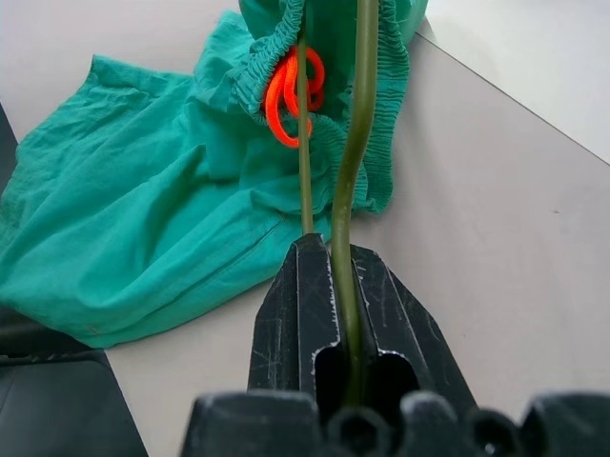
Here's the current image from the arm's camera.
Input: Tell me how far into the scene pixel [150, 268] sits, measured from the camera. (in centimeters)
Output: 19.8 centimeters
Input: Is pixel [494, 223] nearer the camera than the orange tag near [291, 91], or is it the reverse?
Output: the orange tag near [291, 91]
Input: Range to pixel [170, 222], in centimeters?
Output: 24.2 centimeters
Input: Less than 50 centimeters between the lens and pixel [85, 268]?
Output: yep
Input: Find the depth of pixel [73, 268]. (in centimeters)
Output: 22.1 centimeters
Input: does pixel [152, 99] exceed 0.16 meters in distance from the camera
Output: yep
